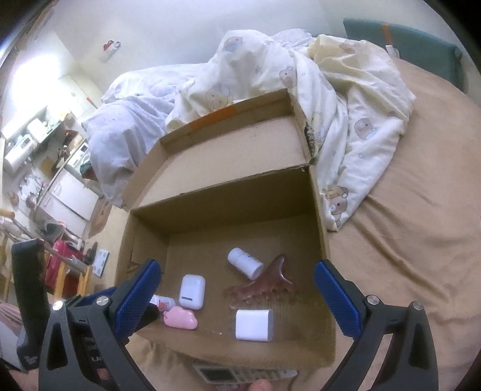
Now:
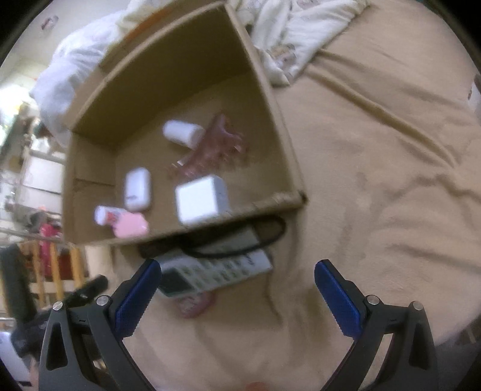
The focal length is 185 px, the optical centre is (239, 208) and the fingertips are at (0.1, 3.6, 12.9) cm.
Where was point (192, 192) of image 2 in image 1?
[248, 317]
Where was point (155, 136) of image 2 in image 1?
[214, 248]
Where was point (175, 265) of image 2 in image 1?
[229, 367]
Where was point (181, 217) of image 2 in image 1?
[235, 333]
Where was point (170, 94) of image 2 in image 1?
[236, 218]
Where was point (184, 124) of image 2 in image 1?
[249, 259]
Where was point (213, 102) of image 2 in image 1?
[273, 239]
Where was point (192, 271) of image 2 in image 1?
[240, 372]
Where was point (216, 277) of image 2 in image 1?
[257, 377]
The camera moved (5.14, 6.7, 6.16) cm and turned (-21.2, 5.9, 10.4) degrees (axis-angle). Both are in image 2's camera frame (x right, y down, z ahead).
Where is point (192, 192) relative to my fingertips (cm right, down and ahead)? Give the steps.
Same point in image 1: (248, 317)
Lens distortion: too large to triangulate
Depth: about 16.7 cm
Right of the camera = (x - centre x) * depth / focal length = (192 - 239) * 16.7 / 185 = -4.2 cm
Down from the camera = (y - centre y) * depth / focal length = (192 - 208) * 16.7 / 185 = -1.4 cm
From the fingertips = (right, down, depth) - fingertips = (-4.2, -1.4, 16.7) - (0.1, 3.6, 12.9) = (-4.3, -5.0, 3.8) cm
Between the fingers? no
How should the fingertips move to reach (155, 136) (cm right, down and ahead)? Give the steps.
Same point in image 1: (214, 248)
Lens distortion: too large to triangulate
Depth: about 23.1 cm
Right of the camera: about -11.9 cm
Down from the camera: about -10.3 cm
From the fingertips = (right, down, depth) - fingertips = (-11.9, -10.3, 23.1) - (0.1, 3.6, 12.9) = (-12.0, -13.9, 10.2) cm
Between the fingers? no
